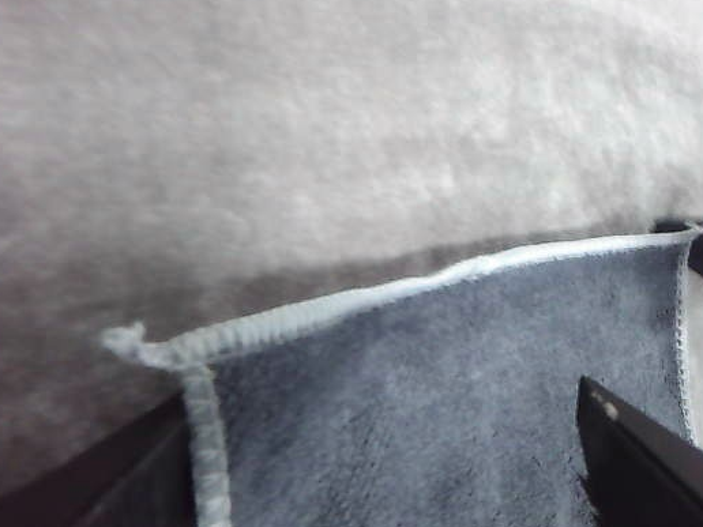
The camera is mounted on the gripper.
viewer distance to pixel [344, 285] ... 0.155 m
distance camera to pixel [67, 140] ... 0.118 m
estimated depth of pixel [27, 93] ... 0.115 m
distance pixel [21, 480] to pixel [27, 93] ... 0.067 m
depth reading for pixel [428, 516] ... 0.162 m
